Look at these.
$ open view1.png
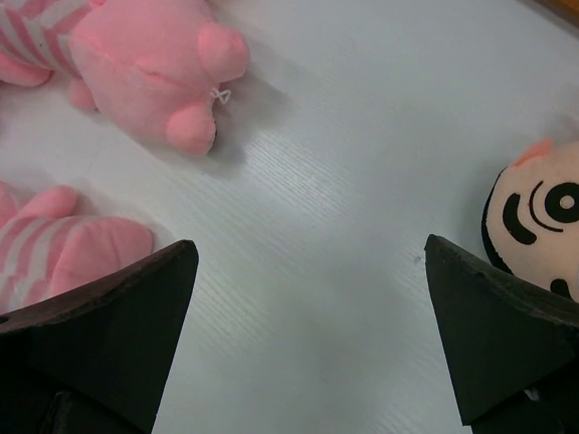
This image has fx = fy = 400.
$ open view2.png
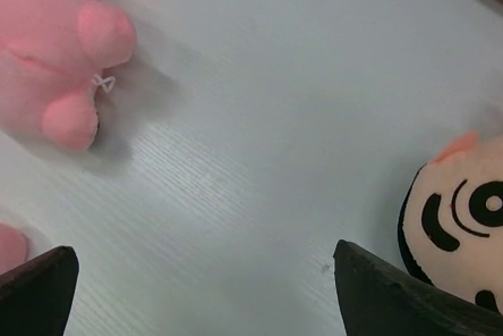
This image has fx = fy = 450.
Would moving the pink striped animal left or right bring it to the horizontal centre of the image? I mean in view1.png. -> right
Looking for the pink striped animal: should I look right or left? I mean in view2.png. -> left
